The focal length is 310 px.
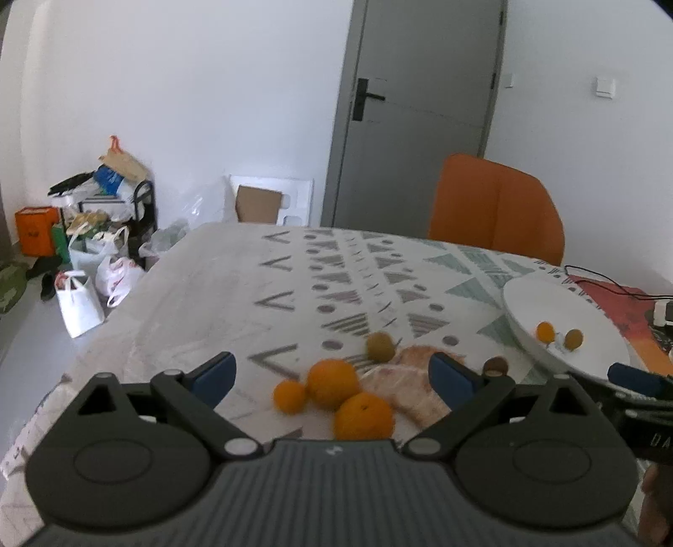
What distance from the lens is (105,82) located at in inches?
45.67

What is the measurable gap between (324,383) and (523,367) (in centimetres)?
21.6

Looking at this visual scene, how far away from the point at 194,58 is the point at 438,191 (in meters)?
1.46

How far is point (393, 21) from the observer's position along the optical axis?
117.5 centimetres

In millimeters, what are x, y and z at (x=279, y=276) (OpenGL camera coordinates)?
(-64, 6, -363)

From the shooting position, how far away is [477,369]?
269 mm

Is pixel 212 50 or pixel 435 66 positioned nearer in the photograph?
pixel 212 50

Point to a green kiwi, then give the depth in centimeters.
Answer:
(380,346), 26.3 centimeters

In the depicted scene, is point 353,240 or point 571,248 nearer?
point 353,240

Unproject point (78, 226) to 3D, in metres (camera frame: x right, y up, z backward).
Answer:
(-1.455, 0.314, -1.318)

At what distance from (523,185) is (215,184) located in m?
1.34

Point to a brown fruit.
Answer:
[495, 365]

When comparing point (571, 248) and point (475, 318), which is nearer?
point (475, 318)

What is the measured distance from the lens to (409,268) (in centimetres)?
42.7

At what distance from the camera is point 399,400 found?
8.76 inches

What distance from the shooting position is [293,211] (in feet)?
5.46

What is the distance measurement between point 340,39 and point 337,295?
152.8 centimetres

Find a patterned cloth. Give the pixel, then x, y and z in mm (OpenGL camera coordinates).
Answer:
[295, 274], at (-47, 9, -372)

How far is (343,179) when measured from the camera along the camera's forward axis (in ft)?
5.31

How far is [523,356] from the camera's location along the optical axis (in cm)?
29.1
